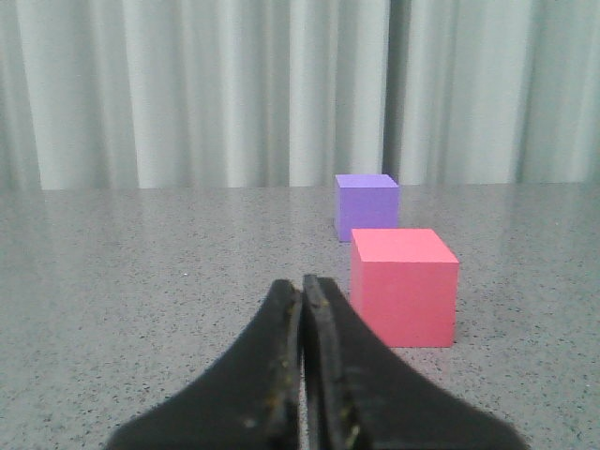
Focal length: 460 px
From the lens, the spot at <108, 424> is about 23.9 cm away.
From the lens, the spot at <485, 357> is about 29.3 cm away.
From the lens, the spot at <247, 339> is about 8.7 cm away.
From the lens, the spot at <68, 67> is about 66.8 cm away.
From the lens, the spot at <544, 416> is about 24.4 cm away.
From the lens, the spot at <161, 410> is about 6.1 cm away.
